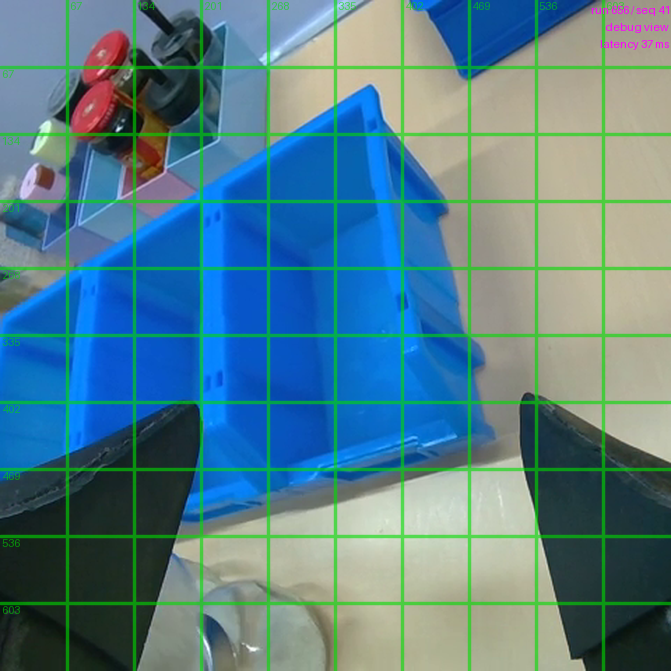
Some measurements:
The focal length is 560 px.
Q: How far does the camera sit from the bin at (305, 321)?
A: about 0.46 metres
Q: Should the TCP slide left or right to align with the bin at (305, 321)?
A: left
